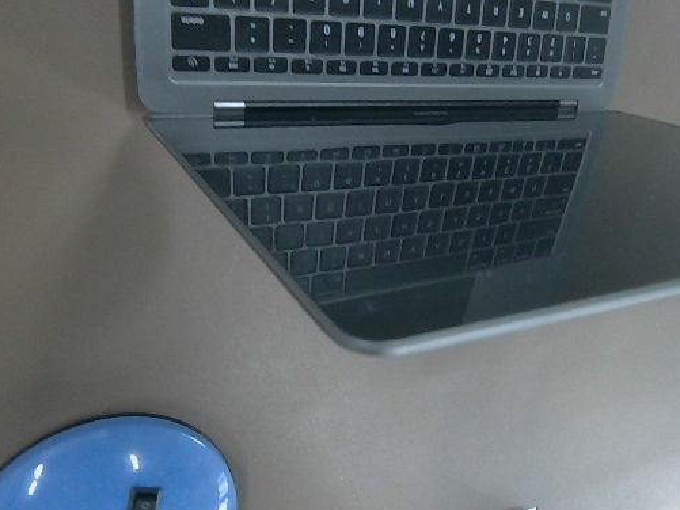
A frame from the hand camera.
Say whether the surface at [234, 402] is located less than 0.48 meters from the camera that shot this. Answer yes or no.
Yes
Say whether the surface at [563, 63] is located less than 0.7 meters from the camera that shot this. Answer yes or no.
Yes
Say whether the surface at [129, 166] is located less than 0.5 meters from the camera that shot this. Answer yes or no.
Yes
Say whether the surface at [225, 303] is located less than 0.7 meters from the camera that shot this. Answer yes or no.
Yes
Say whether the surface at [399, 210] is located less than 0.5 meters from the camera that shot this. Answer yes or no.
Yes
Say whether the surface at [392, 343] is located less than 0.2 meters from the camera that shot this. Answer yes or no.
Yes
